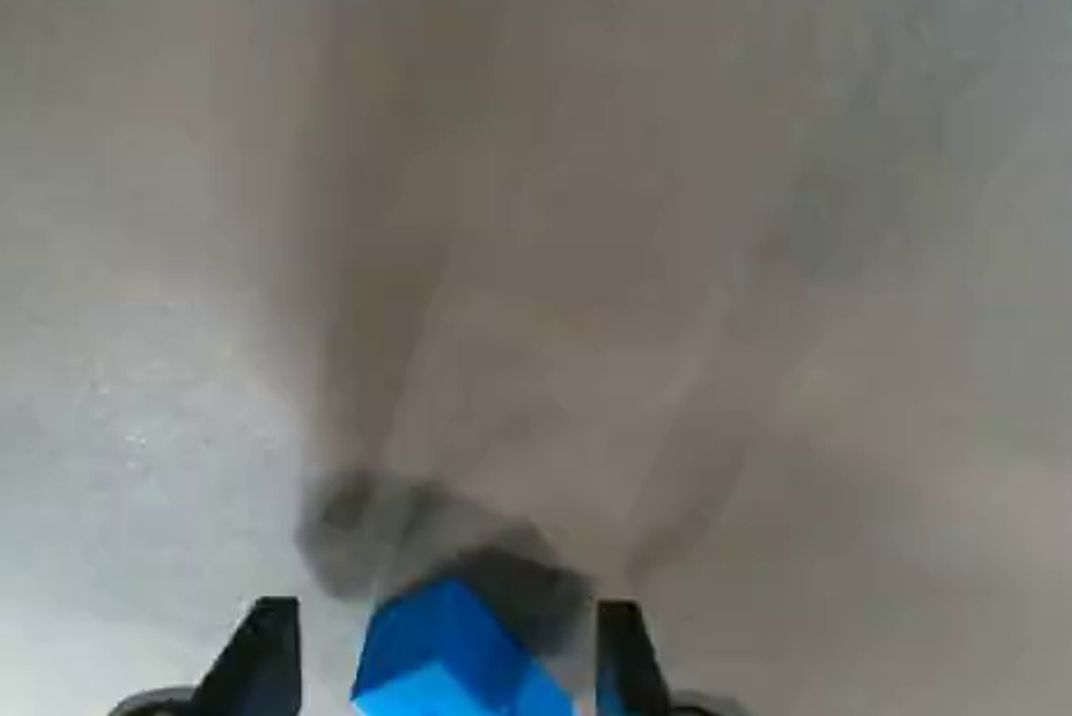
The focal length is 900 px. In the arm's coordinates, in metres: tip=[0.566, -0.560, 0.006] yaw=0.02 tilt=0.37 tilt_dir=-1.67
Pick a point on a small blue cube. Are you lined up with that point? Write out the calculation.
Small blue cube: at (458, 696)
Going straight down, the gripper lands at: (451, 640)
Error right in the picture ≈ 0.003 m
Error up in the picture ≈ 0.003 m
Picture right, in the arm's axes = (cos(yaw), sin(yaw)) = (cos(0.02), sin(0.02)) = (1.000, 0.020)
Picture up, in the arm's axes = (-sin(yaw), cos(yaw)) = (-0.020, 1.000)
Move = error right × picture right + error up × picture up = 0.003 × (1.000, 0.020) + 0.003 × (-0.020, 1.000) = (0.003, 0.003) m
Goal = tip + move = (0.566, -0.560) + (0.003, 0.003) = (0.569, -0.557) m
Distance to move = √(0.003² + 0.003²) = 0.004 m
Lined up (within 0.02 m)? 0.004 < 0.02, so yes
